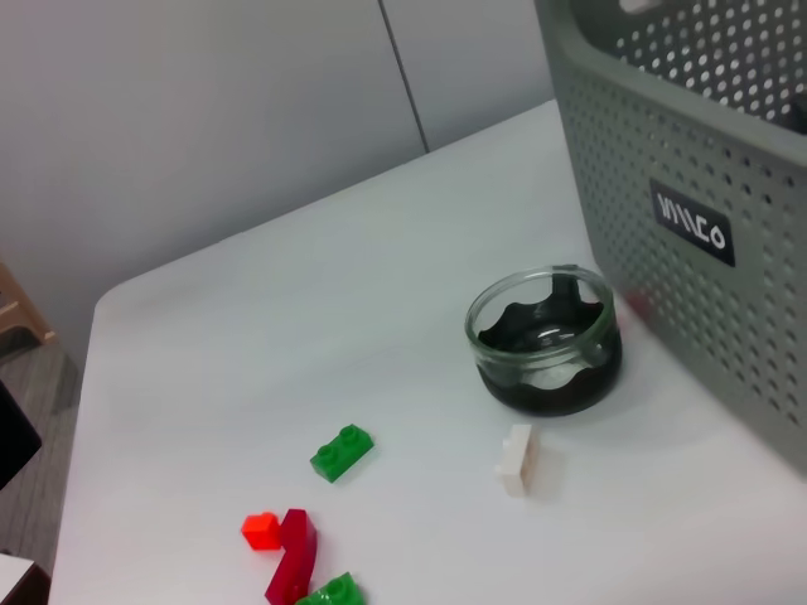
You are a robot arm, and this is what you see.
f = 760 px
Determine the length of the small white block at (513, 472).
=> Roughly 1.3in
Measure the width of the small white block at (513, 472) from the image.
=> Roughly 0.6in
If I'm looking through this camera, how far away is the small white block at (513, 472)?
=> Roughly 13.6in
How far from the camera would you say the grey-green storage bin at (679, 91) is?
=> Roughly 10.7in
